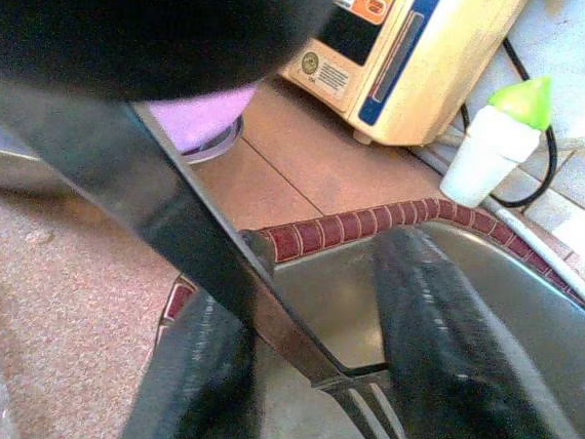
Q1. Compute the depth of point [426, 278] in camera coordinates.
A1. about 0.074 m

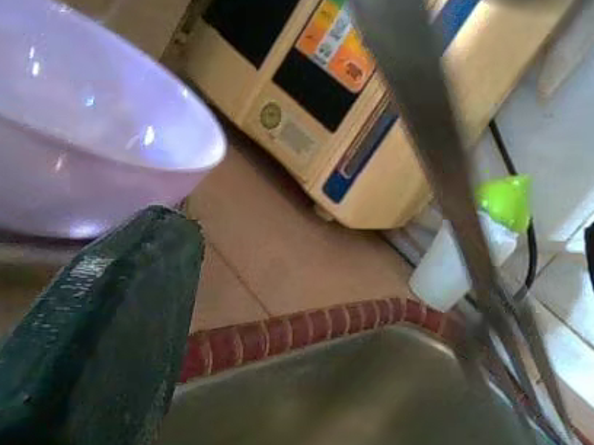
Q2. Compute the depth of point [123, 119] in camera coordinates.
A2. about 0.288 m

